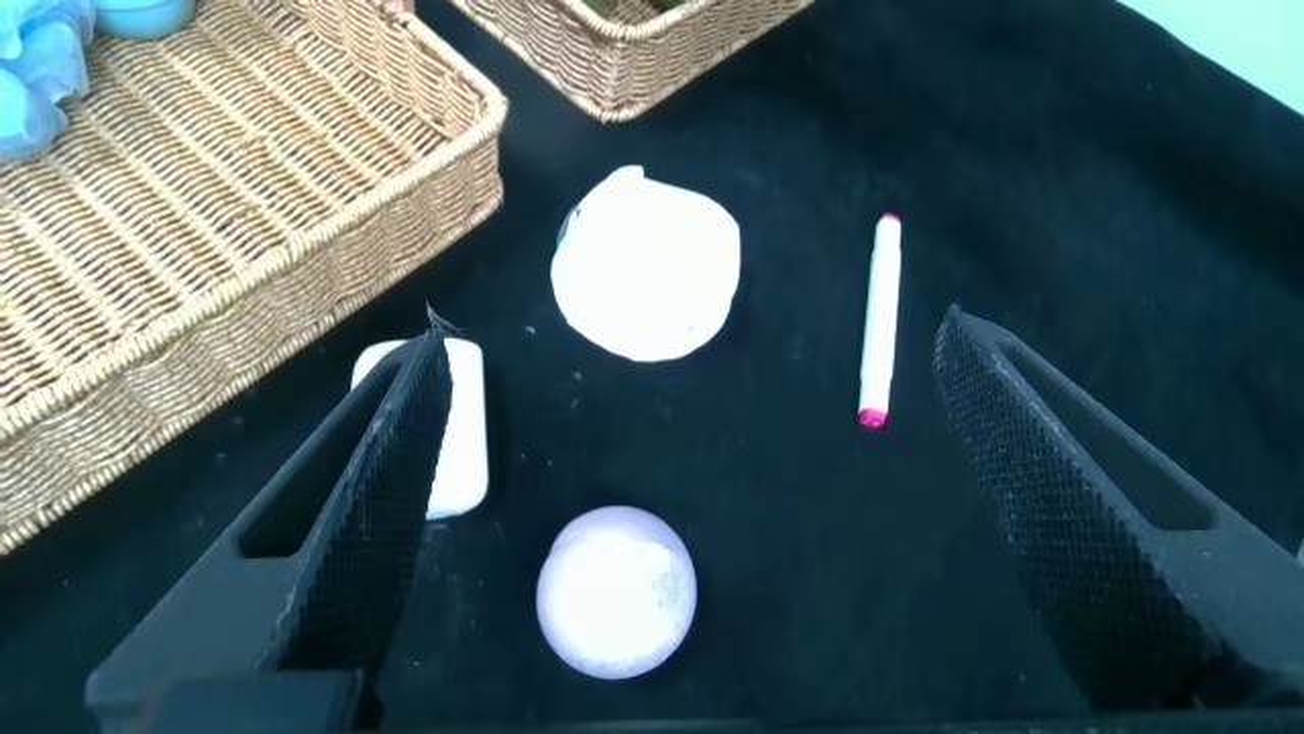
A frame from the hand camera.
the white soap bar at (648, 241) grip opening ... 10.0 cm
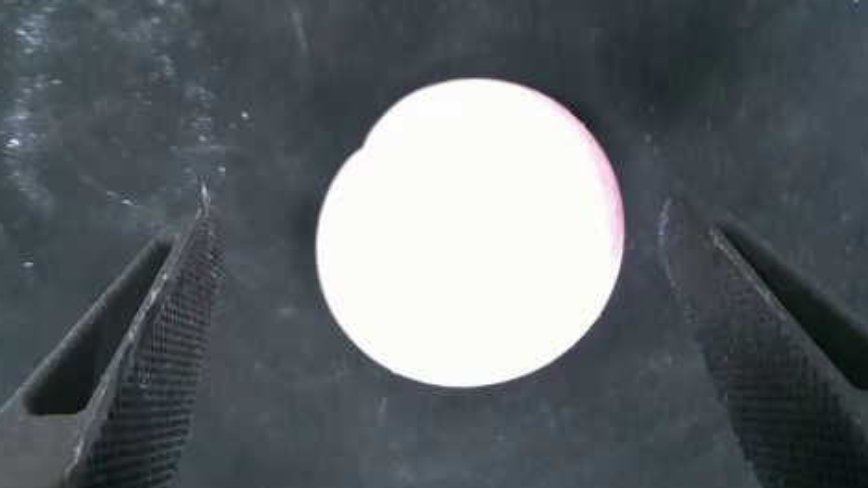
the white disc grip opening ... 6.2 cm
